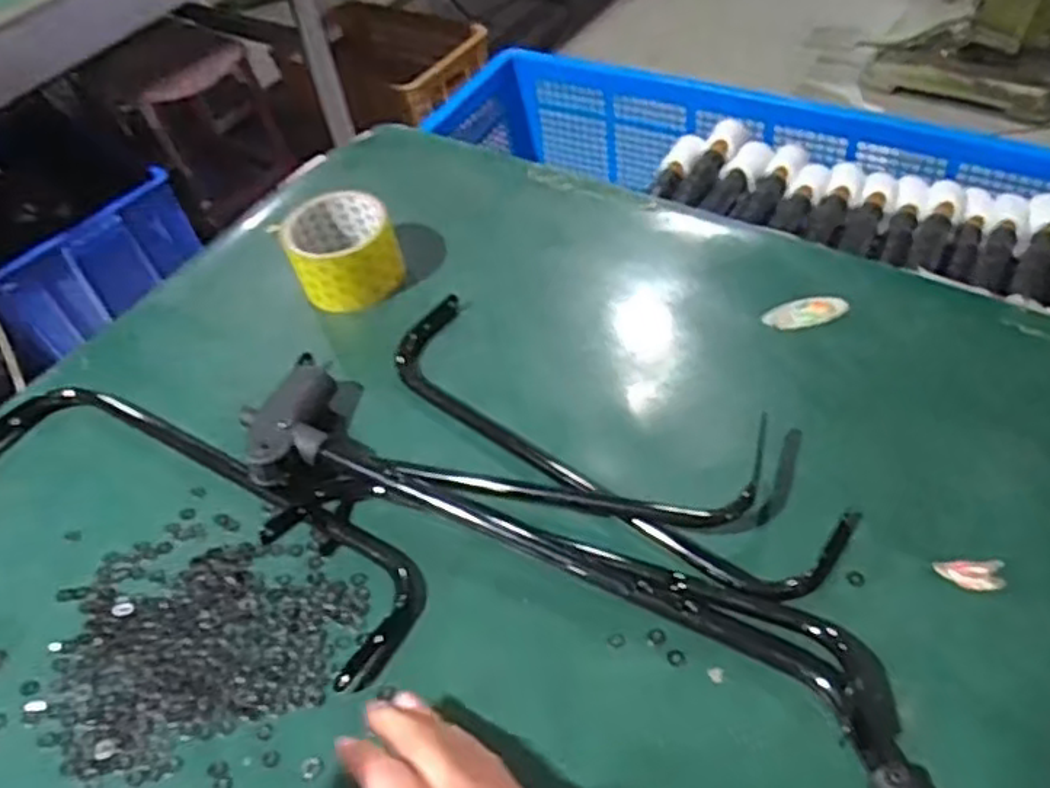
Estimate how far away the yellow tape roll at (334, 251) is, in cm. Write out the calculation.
Endpoints: (320, 194), (370, 307)
Actual size: about 10.3 cm
Size in pixels = sqrt((370 - 320)^2 + (307 - 194)^2) = 124 px
Focal length: about 830 px
Depth = focal length * actual size / size in pixels = 830 * 10.3 / 124 = 68.9 cm
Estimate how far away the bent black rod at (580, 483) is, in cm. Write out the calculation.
Endpoints: (399, 340), (831, 573)
Actual size: about 34.5 cm
Size in pixels = sqrt((831 - 399)^2 + (573 - 340)^2) = 491 px
Depth = focal length * actual size / size in pixels = 830 * 34.5 / 491 = 58.3 cm
